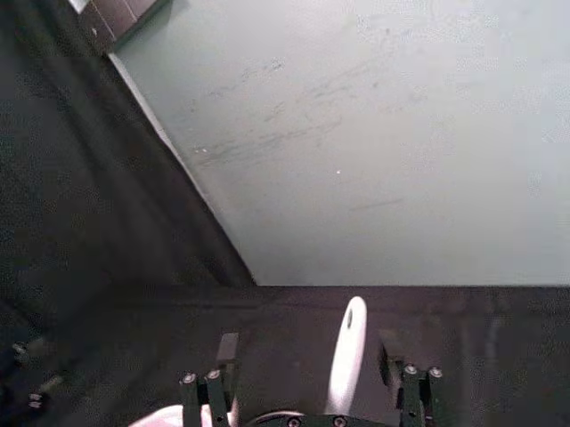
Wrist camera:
1. Depth reading at the point at (316, 344), in mm? Reply in plain English.
Somewhere near 397mm.
2. Is the point at (401, 256) located more distant from the camera compared to the point at (204, 173)?
nope
3. what is distance between the point at (401, 256) and the point at (204, 173)
[mm] Reply in plain English.
I get 539mm.
